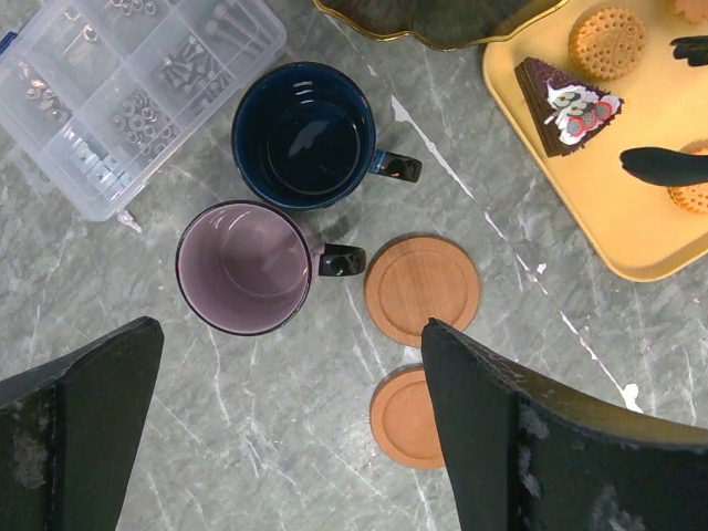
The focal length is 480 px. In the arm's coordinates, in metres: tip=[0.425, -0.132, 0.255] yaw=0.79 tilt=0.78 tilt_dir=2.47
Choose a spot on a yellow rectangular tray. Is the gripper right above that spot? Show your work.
Yellow rectangular tray: at (688, 105)
Where the gripper would land: (325, 266)
Gap right in the picture ≈ 0.254 m
Gap up in the picture ≈ 0.116 m
Picture right, in the arm's axes = (cos(yaw), sin(yaw)) = (cos(0.79), sin(0.79)) = (0.704, 0.710)
Picture up, in the arm's axes = (-sin(yaw), cos(yaw)) = (-0.710, 0.704)
Move = gap right * picture right + gap up * picture up = 0.254 * (0.704, 0.710) + 0.116 * (-0.710, 0.704) = (0.096, 0.262) m
New position = tip + move = (0.425, -0.132) + (0.096, 0.262) = (0.521, 0.130) m
Length of the move = sqrt(0.096^2 + 0.262^2) = 0.279 m
Lined up (within 0.02 m)? 0.279 >= 0.02, so no
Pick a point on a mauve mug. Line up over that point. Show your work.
Mauve mug: at (248, 260)
Where the gripper would land: (325, 266)
Gap right in the picture ≈ -0.068 m
Gap up in the picture ≈ -0.004 m
Picture right, in the arm's axes = (cos(yaw), sin(yaw)) = (cos(0.79), sin(0.79)) = (0.704, 0.710)
Picture up, in the arm's axes = (-sin(yaw), cos(yaw)) = (-0.710, 0.704)
Move = gap right * picture right + gap up * picture up = -0.068 * (0.704, 0.710) + (-0.004) * (-0.710, 0.704) = (-0.045, -0.051) m
New position = tip + move = (0.425, -0.132) + (-0.045, -0.051) = (0.380, -0.183) m
Length of the move = sqrt((-0.045)^2 + (-0.051)^2) = 0.068 m
Lined up to begin with (within 0.02 m)? 0.068 >= 0.02, so no
